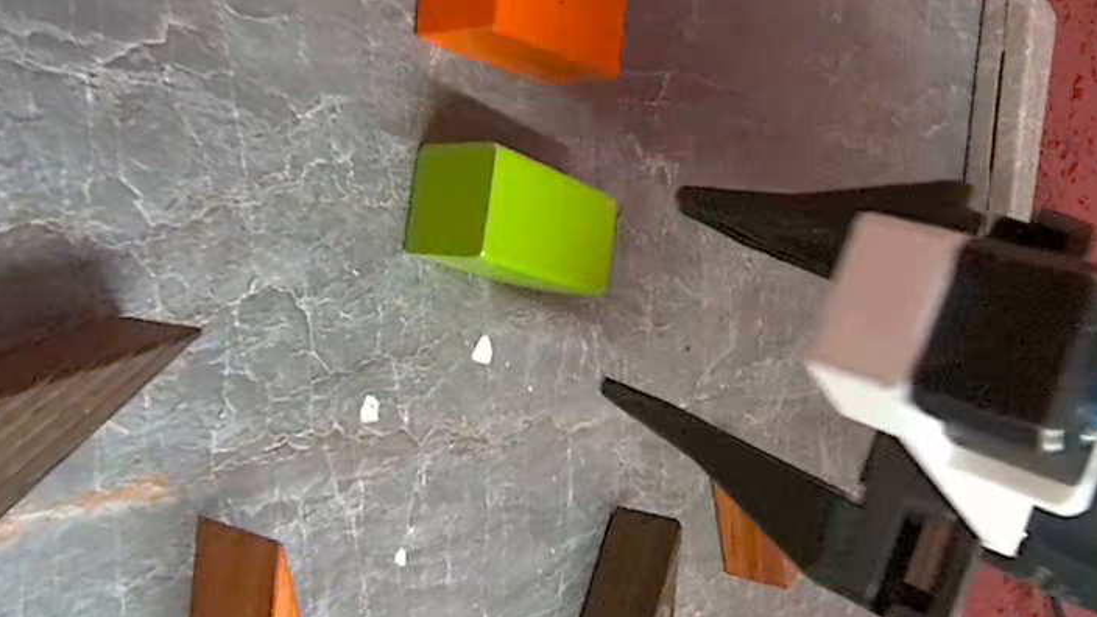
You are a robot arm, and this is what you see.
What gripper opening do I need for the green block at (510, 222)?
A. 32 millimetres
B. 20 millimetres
A
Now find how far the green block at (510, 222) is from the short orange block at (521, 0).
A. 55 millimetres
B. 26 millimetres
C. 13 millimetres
A
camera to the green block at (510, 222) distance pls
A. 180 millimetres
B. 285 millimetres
B
